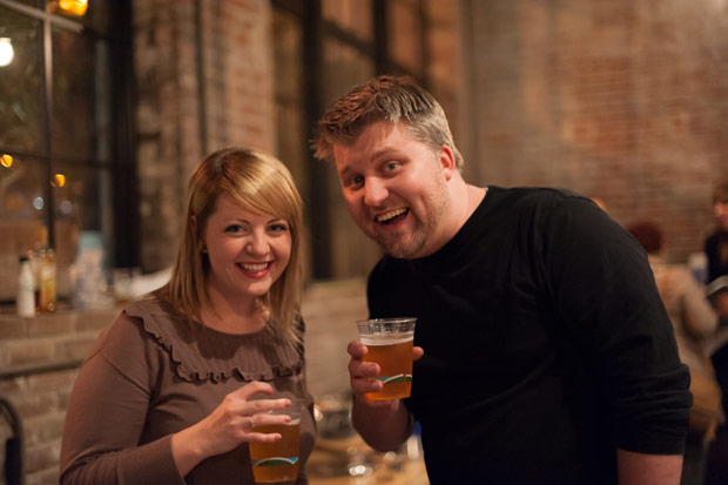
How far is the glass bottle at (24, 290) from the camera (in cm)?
254.1
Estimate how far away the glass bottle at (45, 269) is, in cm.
260.2
